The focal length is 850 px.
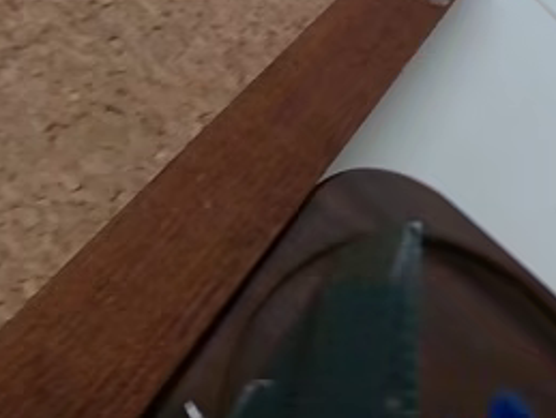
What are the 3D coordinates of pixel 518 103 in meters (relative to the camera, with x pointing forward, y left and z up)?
(0.197, -0.058, 0.025)

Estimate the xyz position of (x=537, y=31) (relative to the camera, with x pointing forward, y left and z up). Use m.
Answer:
(0.221, -0.071, 0.049)

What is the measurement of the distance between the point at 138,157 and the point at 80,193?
11mm

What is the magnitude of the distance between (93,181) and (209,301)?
22 mm

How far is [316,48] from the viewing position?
152mm

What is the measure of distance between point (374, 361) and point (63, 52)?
3.02 inches

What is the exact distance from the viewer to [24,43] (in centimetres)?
12.3

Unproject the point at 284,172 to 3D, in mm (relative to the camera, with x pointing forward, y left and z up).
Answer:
(132, -1, 6)

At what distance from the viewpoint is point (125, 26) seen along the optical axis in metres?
0.13

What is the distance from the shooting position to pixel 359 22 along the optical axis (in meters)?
0.16

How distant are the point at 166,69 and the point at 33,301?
0.04m

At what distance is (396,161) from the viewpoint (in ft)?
0.52

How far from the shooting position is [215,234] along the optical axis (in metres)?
0.12

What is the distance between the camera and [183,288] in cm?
11.4

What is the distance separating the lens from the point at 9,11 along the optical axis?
0.408 ft

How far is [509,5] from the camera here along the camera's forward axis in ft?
0.71
